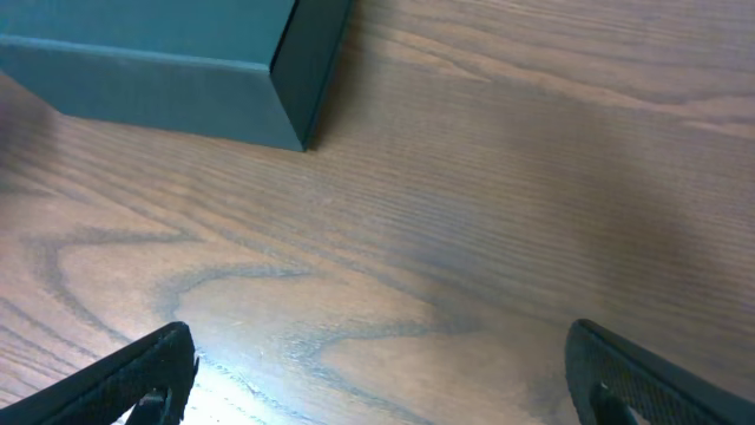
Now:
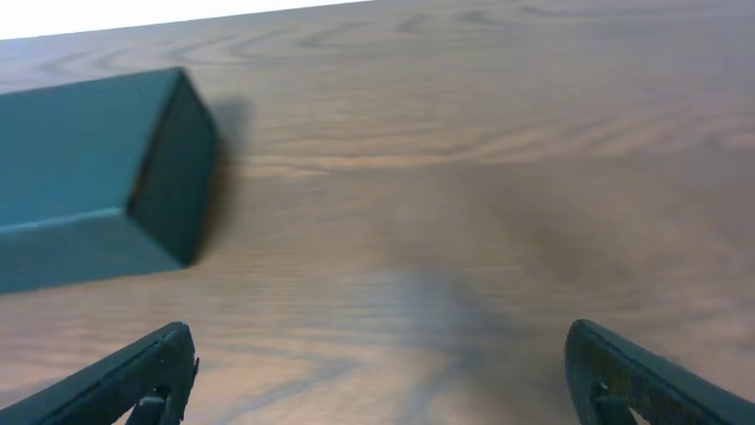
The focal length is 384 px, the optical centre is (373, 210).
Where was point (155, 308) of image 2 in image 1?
[264, 188]
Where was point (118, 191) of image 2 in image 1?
[264, 40]
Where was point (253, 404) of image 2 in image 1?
[362, 332]
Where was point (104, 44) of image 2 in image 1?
out of view
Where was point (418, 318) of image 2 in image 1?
[569, 297]
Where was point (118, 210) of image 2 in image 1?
[263, 68]
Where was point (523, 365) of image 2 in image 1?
hidden
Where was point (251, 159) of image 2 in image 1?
[397, 35]
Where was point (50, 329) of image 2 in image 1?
[150, 177]
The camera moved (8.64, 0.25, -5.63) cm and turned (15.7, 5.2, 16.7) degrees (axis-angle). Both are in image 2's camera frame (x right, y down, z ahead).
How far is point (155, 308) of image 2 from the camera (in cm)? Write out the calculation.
Match in image 1: (264, 188)
Lens distortion: small
Without the rotation = (264, 188) rotated by (-15.7, -5.2, -16.7) degrees = (235, 334)
Shift in x = 235 - 155 = 80 px
Pixels from centre = 235 - 373 = -138 px
Depth = (focal length × move right - pixels from centre × move ahead) / shift = (384 × 8.64 - (-138) × (-5.63)) / 80 = (3317.76 - 776.94) / 80 = 2540.82 / 80 = 31.8 cm
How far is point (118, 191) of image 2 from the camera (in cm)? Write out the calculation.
Match in image 1: (264, 40)
Lens distortion: small
Without the rotation = (264, 40) rotated by (-15.7, -5.2, -16.7) degrees = (206, 191)
Shift in x = 206 - 118 = 88 px
Pixels from centre = 206 - 373 = -167 px
Depth = (focal length × move right - pixels from centre × move ahead) / shift = (384 × 8.64 - (-167) × (-5.63)) / 88 = (3317.76 - 940.21) / 88 = 2377.55 / 88 = 27.0 cm
